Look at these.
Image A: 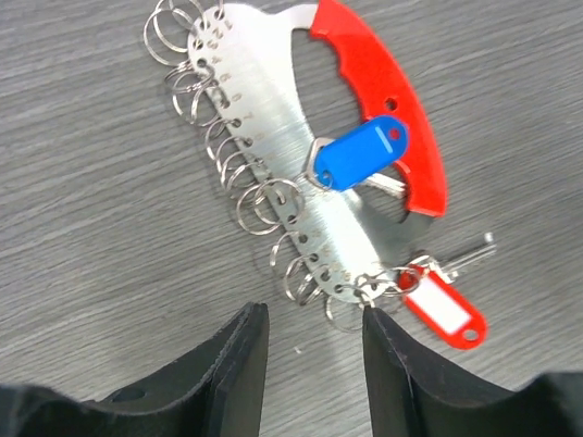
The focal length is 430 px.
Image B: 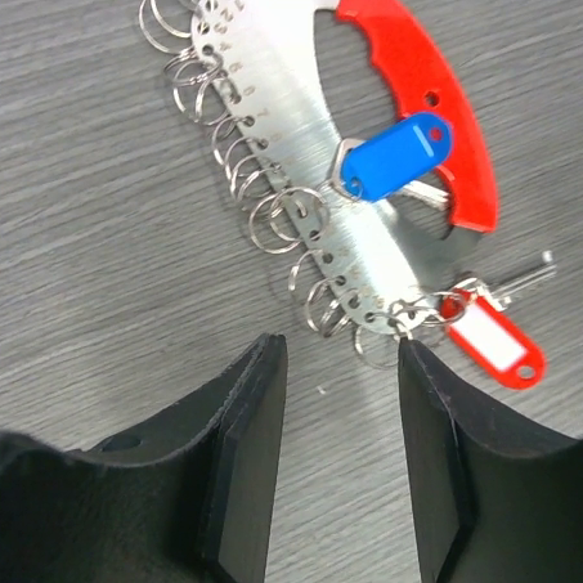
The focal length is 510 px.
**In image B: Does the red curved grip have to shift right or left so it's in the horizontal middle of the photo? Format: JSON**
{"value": "left"}

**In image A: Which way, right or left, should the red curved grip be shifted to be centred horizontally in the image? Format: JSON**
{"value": "left"}

